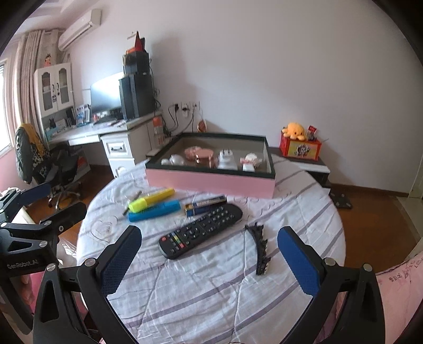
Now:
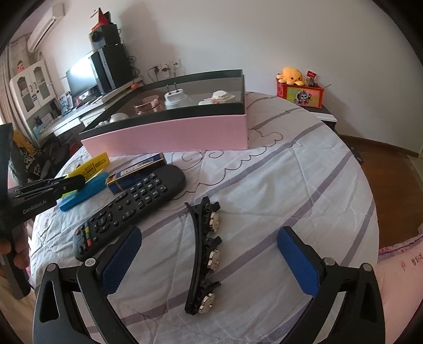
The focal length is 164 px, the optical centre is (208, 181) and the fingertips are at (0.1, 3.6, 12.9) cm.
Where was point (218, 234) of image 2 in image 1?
[265, 239]
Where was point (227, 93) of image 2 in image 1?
[257, 157]
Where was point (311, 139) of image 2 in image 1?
[307, 194]
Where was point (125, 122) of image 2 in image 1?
[191, 168]
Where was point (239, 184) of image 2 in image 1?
[270, 217]
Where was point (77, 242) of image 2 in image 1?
[166, 246]
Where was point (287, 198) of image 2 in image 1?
[294, 225]
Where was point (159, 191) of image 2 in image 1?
[230, 218]
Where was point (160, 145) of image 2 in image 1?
[217, 189]
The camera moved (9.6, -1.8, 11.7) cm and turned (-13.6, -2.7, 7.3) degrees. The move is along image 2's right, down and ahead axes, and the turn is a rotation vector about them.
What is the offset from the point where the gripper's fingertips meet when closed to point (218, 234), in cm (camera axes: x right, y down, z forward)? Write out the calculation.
In image 1: (265, 239)
Lens distortion: too large to triangulate
Estimated depth ~ 11.8 cm
Right of the camera = (x - centre x) * depth / focal length = (218 - 208) * 11.8 / 164 = 0.7 cm
Down from the camera = (y - centre y) * depth / focal length = (234 - 181) * 11.8 / 164 = 3.8 cm
From the fingertips = (right, down, depth) - fingertips = (0.7, 3.8, 11.8) - (0.1, 3.6, 12.9) = (0.6, 0.2, -1.1) cm
Between the fingers? yes
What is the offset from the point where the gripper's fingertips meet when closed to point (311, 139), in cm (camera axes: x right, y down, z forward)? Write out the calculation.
In image 1: (307, 194)
Lens distortion: too large to triangulate
Estimated depth ~ 17.6 cm
Right of the camera ~ 13.4 cm
Down from the camera ~ -5.4 cm
From the fingertips = (right, down, depth) - fingertips = (13.4, -5.4, 17.6) - (0.1, 3.6, 12.9) = (13.3, -9.0, 4.7) cm
Between the fingers? no
